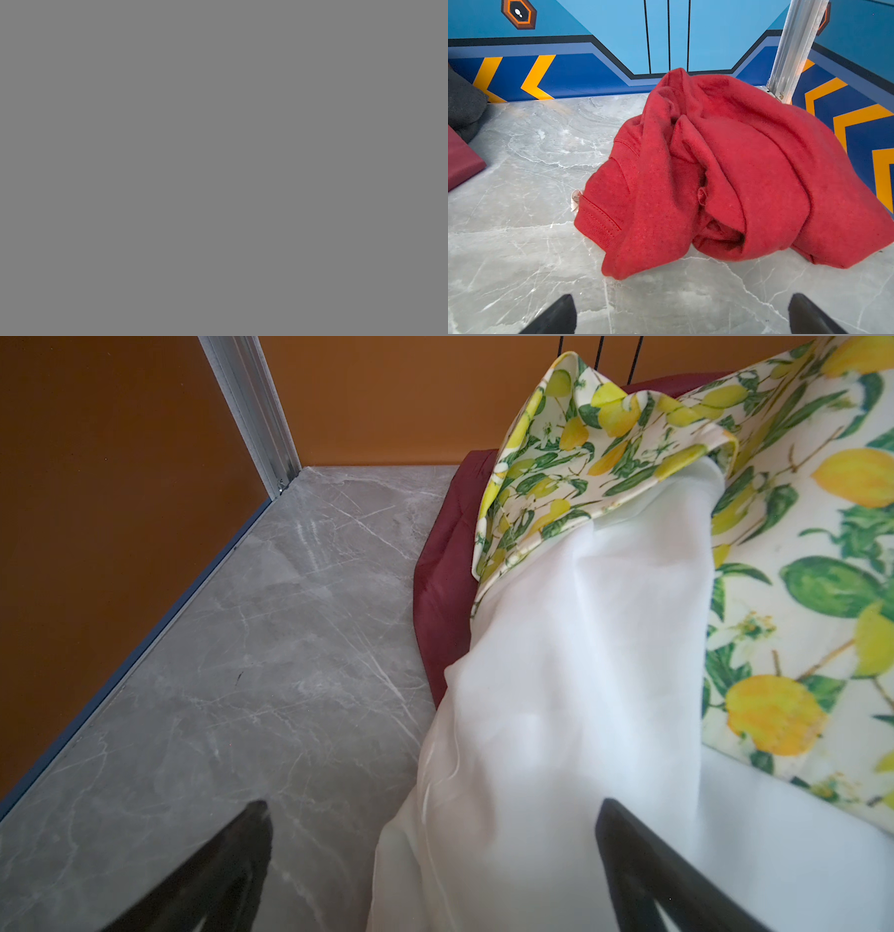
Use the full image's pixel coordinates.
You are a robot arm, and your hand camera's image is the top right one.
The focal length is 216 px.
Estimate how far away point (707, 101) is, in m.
0.254
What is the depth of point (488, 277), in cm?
17.4
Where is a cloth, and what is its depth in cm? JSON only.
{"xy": [731, 168], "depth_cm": 15.5}
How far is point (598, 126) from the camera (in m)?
0.319
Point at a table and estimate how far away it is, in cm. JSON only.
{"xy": [481, 277], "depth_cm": 17.4}
